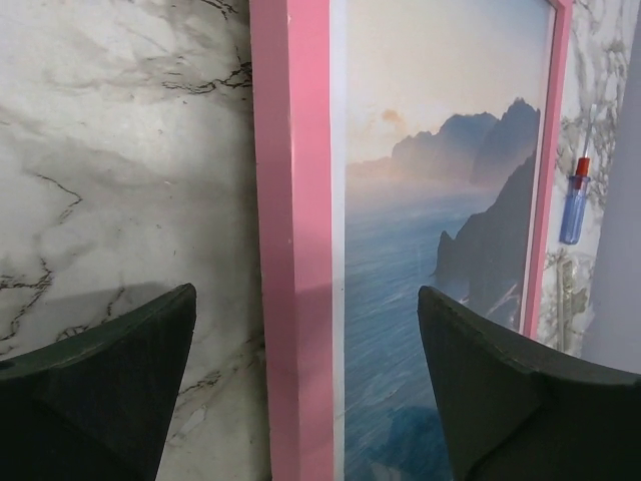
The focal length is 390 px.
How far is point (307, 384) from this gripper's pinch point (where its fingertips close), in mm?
40

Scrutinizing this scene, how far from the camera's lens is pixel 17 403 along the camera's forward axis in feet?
0.202

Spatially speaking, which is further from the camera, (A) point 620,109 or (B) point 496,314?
(A) point 620,109

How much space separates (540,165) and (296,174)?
31.4cm

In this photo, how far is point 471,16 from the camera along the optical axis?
25.1cm

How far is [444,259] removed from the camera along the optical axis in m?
0.256

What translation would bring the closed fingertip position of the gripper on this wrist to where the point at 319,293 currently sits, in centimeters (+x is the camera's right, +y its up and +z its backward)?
(0.5, 0.0, -0.9)

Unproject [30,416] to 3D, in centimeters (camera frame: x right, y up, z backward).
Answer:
(-4.9, -2.8, -6.4)

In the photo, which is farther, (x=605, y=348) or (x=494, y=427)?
(x=605, y=348)

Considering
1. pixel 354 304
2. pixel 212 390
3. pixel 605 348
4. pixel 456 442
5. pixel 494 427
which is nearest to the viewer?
pixel 494 427

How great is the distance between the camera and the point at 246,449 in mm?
196

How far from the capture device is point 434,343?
4.93 inches

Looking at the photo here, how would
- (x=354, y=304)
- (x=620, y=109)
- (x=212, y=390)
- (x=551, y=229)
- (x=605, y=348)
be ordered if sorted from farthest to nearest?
1. (x=605, y=348)
2. (x=620, y=109)
3. (x=551, y=229)
4. (x=354, y=304)
5. (x=212, y=390)

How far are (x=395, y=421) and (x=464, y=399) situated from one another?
0.510 ft

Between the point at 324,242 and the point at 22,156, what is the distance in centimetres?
10.3

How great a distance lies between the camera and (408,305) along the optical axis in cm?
23.3

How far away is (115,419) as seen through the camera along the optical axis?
9.1cm

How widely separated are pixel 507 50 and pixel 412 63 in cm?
12.4

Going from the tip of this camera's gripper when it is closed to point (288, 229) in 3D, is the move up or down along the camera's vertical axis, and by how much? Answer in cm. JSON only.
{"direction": "up", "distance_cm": 2.5}

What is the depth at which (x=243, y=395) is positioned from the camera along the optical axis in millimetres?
190

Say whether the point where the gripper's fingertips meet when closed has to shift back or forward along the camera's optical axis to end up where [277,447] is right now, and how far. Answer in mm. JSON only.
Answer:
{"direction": "forward", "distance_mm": 21}

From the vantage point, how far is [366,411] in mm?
216

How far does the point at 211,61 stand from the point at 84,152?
2.37 inches

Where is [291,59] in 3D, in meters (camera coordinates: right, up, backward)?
(-0.011, 0.063, -0.133)

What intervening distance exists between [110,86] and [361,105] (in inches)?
4.26

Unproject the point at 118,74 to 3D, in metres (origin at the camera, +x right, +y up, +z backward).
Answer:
(-0.070, 0.059, -0.133)

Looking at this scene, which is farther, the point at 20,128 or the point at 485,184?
the point at 485,184
